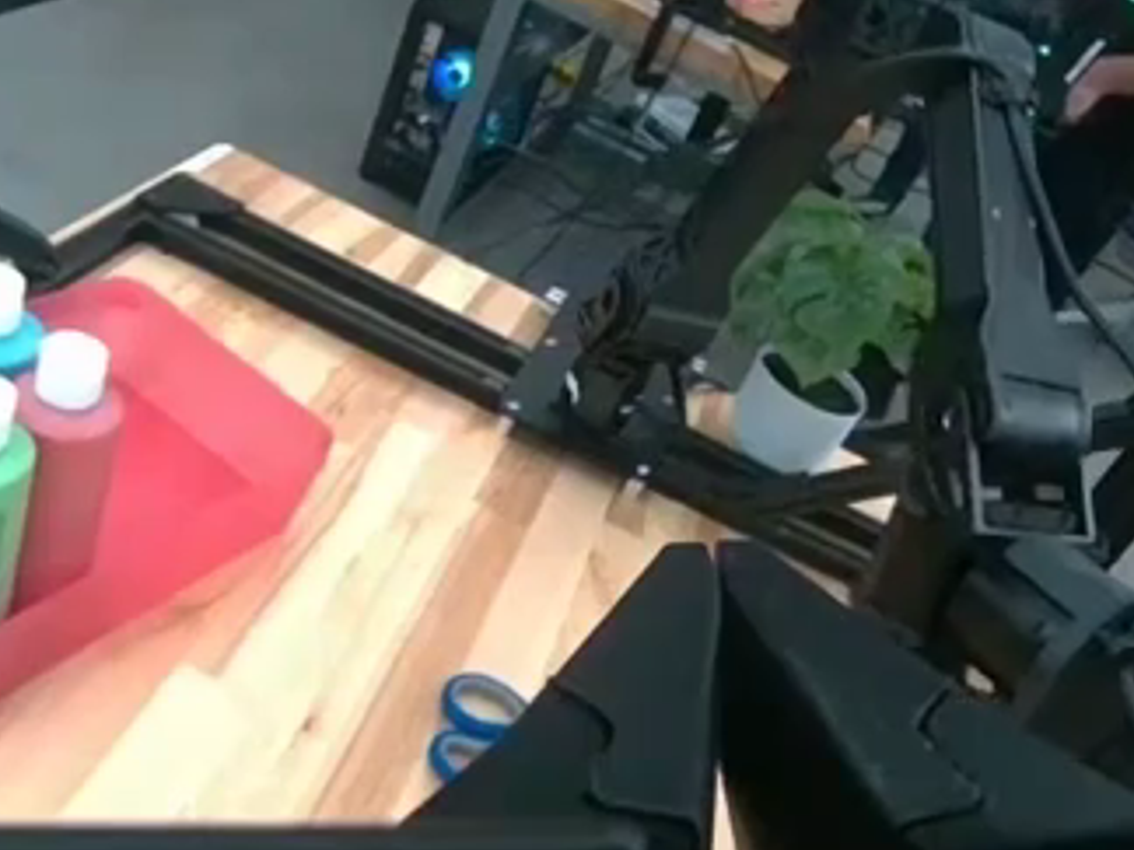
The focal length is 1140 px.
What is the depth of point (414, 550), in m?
0.72
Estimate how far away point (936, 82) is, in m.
0.58
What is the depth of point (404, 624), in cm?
67.2
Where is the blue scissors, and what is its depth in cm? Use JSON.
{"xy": [481, 683], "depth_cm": 65.4}
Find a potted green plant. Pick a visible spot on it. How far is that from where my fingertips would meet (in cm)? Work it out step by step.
Where the fingertips would meet: at (728, 590), depth ~ 11.0 cm
Potted green plant: at (838, 278), depth ~ 83.2 cm
Ahead = object depth - fingertip depth = 83.2 - 11.0 = 72.2 cm
Right of the fingertips ~ 14.7 cm
Down from the fingertips ~ -10.3 cm
Distance = sqrt(ahead**2 + right**2 + down**2) = sqrt(72.2**2 + 14.7**2 + (-10.3)**2) = 74.4 cm
